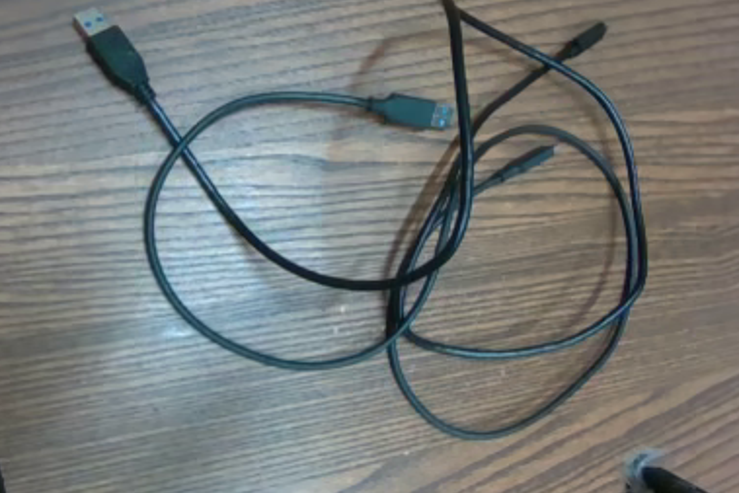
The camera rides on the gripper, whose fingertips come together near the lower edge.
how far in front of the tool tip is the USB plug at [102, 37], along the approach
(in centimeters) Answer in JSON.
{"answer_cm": 22.3}
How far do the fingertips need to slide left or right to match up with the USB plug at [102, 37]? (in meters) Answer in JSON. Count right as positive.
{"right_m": -0.097}
